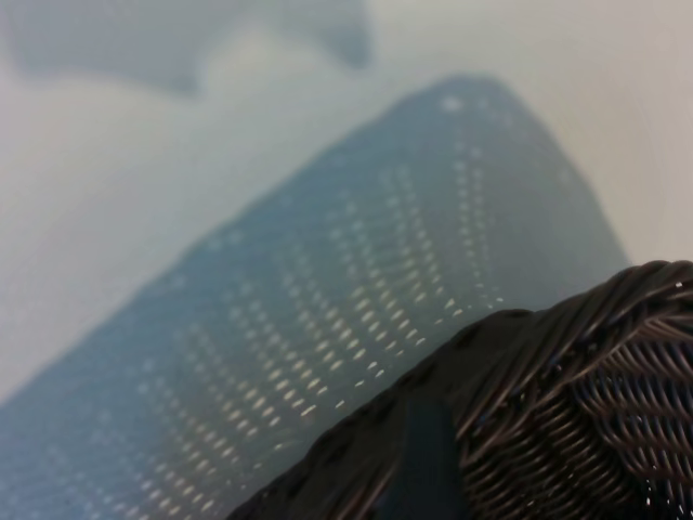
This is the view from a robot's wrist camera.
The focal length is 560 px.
**Question:** The spot at pixel (11, 158) or the spot at pixel (209, 284), farther from camera?
**Answer:** spot at pixel (209, 284)

**Question:** Between the spot at pixel (363, 93) and the spot at pixel (190, 62), what's the distance? In metres, please. Just the number.
**Answer:** 0.055

**Question:** So how far away from us is the spot at pixel (223, 91) in this picture? In metres, please. Just the number.
**Answer:** 0.173

**Question:** what's the real distance the spot at pixel (209, 284) to the spot at pixel (11, 158)
In metres, please. Just the number.
**Answer:** 0.068

**Question:** If I'm looking through this camera, how far away is the spot at pixel (211, 170)? In metres, please. Just the number.
**Answer:** 0.177

**Question:** Along the viewing direction, how far away is the spot at pixel (363, 93)? In metres, please. Just the number.
**Answer:** 0.184

